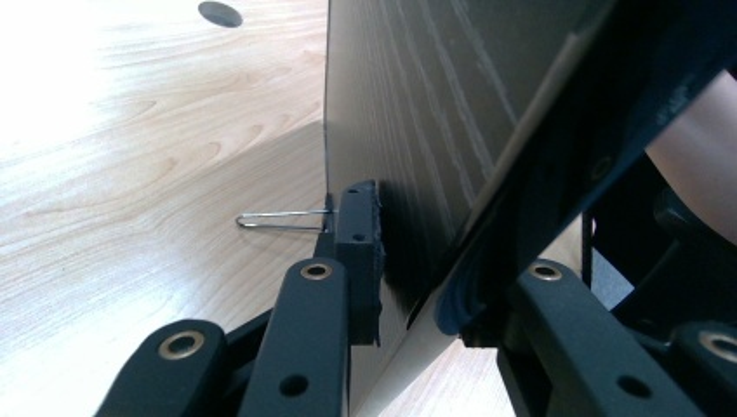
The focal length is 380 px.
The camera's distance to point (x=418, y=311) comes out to 7.6 centimetres.
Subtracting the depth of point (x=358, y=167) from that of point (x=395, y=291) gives -9.1 centimetres.
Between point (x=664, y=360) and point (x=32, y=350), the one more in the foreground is point (x=664, y=360).
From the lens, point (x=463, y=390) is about 29.4 centimetres away.
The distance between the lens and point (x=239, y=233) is 28.8 centimetres.
